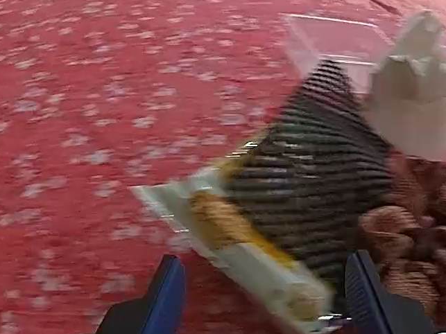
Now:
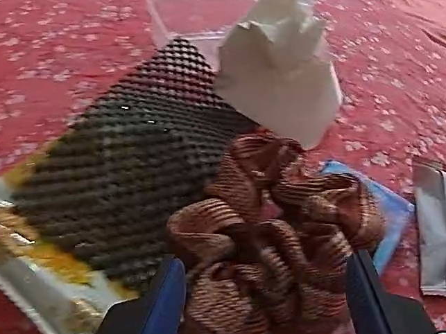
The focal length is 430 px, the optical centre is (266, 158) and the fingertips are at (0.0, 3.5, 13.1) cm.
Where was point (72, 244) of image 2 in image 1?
[272, 235]
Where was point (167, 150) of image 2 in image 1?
[339, 160]
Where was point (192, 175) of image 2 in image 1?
[359, 185]
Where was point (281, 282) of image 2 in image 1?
out of view
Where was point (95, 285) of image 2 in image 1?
[302, 273]
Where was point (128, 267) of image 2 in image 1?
[321, 259]
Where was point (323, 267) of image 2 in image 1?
out of view
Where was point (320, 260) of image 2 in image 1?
out of view
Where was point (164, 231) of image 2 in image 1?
[349, 230]
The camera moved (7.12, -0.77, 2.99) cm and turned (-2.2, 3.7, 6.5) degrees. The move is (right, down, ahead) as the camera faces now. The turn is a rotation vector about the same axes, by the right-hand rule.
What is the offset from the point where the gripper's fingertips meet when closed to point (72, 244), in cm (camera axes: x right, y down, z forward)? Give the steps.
In image 1: (272, 235)
Lens distortion: too large to triangulate
Depth ≈ 15.2 cm
Right of the camera ≈ -7.5 cm
Down from the camera ≈ 3.3 cm
From the fingertips = (right, down, depth) - fingertips = (-7.5, 3.3, 15.2) - (0.0, 3.5, 13.1) = (-7.5, -0.2, 2.1) cm
Between the fingers? no
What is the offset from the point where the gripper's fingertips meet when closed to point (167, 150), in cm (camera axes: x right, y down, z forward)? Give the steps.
In image 1: (339, 160)
Lens distortion: small
Without the rotation = (339, 160) rotated by (2.2, -3.7, -6.5) degrees = (310, 137)
Parallax in x = 310 - 167 = 143 px
Pixels from centre = 310 - 266 = 44 px
Depth = (focal length * move right - pixels from centre * move ahead) / parallax = (430 * 7.12 - 44 * 2.99) / 143 = (3061.6 - 131.56) / 143 = 2930.04 / 143 = 20.5 cm
Right of the camera = (x - centre x) * depth / focal length = (167 - 266) * 20.5 / 430 = -4.7 cm
Down from the camera = (y - centre y) * depth / focal length = (150 - 158) * 20.5 / 430 = -0.4 cm
From the fingertips = (right, down, depth) - fingertips = (-4.7, -0.4, 20.5) - (0.0, 3.5, 13.1) = (-4.7, -3.9, 7.4) cm
Between the fingers? no
